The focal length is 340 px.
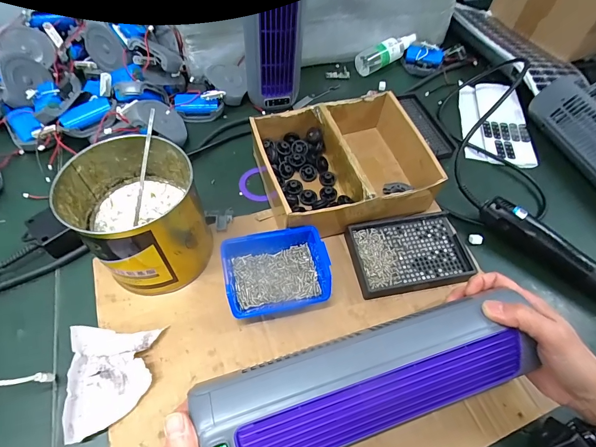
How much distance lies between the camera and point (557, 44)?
0.738 meters

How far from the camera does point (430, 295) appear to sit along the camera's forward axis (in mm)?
408

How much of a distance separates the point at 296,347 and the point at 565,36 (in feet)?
2.782

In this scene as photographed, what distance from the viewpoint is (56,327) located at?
1.185 feet

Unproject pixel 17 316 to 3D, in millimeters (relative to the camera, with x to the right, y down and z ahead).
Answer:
(-298, 99, 366)

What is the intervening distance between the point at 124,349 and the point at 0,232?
9.08 inches

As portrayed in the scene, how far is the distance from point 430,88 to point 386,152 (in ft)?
0.651

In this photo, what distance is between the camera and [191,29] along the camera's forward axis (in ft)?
1.766

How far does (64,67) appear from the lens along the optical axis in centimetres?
54.6

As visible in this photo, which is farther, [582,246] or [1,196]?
[582,246]

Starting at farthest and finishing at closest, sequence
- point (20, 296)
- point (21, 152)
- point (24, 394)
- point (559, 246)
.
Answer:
point (21, 152) > point (559, 246) > point (20, 296) > point (24, 394)

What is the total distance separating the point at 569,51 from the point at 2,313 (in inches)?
40.51

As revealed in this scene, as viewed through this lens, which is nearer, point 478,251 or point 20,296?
point 20,296

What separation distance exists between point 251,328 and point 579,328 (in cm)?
38.9

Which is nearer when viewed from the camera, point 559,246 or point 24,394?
point 24,394

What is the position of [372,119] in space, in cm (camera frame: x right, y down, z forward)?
(11.3, -15.8, 52.2)

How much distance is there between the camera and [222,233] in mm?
431

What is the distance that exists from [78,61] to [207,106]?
224mm

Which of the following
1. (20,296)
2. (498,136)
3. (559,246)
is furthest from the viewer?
(498,136)

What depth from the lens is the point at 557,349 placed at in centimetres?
27.5

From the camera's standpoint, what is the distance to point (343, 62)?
0.635 meters

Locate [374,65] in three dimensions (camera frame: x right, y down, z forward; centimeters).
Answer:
(14.0, -28.6, 62.3)

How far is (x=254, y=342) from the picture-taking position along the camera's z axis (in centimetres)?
36.4
